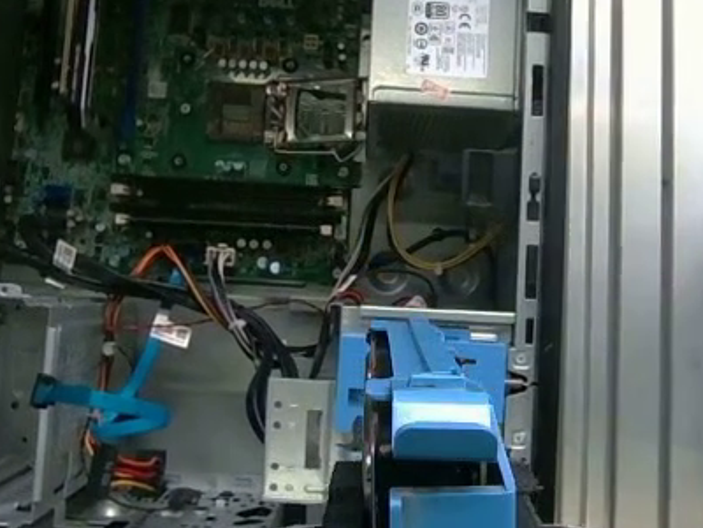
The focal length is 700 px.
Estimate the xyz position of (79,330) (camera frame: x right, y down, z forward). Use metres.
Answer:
(-0.154, 0.037, 0.404)

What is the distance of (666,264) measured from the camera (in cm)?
51.2

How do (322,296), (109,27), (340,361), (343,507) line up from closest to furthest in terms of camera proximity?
(343,507)
(340,361)
(109,27)
(322,296)

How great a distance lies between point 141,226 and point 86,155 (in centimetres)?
6.7

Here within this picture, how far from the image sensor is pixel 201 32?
49.9 centimetres

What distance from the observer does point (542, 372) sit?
0.341 m

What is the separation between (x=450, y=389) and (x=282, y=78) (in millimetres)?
400

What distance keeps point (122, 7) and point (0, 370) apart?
0.267 meters

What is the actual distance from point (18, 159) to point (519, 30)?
0.356 metres

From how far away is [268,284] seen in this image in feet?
1.631

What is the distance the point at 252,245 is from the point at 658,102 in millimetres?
323

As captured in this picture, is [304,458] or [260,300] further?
[260,300]

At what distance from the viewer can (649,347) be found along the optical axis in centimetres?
51.1

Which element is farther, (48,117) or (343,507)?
(48,117)

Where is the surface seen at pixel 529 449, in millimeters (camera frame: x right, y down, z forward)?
(87, 90, 341)

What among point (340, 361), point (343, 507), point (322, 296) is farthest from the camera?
point (322, 296)

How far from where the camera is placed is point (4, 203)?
0.490 m

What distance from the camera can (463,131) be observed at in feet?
1.325

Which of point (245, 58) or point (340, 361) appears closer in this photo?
point (340, 361)

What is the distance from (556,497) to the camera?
0.341 meters

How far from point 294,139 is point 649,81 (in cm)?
27.5

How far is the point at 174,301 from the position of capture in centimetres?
44.4

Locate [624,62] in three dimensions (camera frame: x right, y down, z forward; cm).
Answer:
(21.0, -15.4, 51.8)
